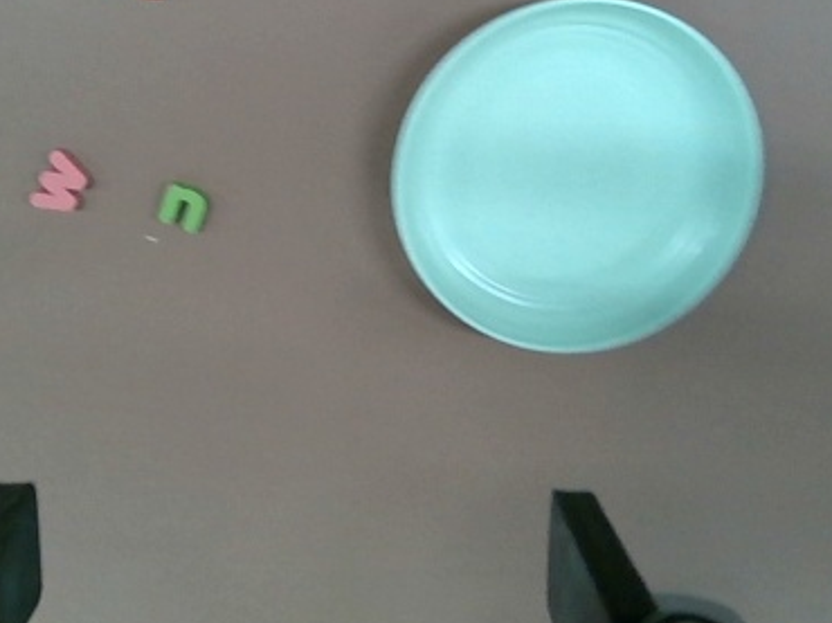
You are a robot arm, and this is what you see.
The approach-axis offset between the TCP and the blue plate at pixel (581,149) is 32.8 cm.
Centering the claw on the blue plate at pixel (581,149) means moving it 13.8 cm to the right and 4.6 cm up.
